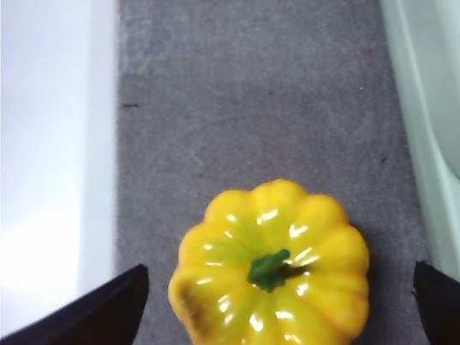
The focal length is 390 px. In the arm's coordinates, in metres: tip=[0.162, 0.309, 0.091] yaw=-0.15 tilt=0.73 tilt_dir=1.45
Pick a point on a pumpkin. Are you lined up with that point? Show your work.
Pumpkin: at (270, 279)
Spot straight below the gripper: (284, 280)
Error right in the picture: about -0.005 m
Error up in the picture: about 0.000 m
Picture right, in the arm's axes = (cos(yaw), sin(yaw)) = (cos(-0.15), sin(-0.15)) = (0.989, -0.149)
Picture up, in the arm's axes = (-sin(yaw), cos(yaw)) = (0.149, 0.989)
Move = error right * picture right + error up * picture up = -0.005 * (0.989, -0.149) + 0.000 * (0.149, 0.989) = (-0.005, 0.001) m
Goal = tip + move = (0.162, 0.309) + (-0.005, 0.001) = (0.157, 0.310) m
Length of the move = sqrt((-0.005)^2 + 0.001^2) = 0.005 m
Lined up (within 0.02 m)? 0.005 < 0.02, so yes
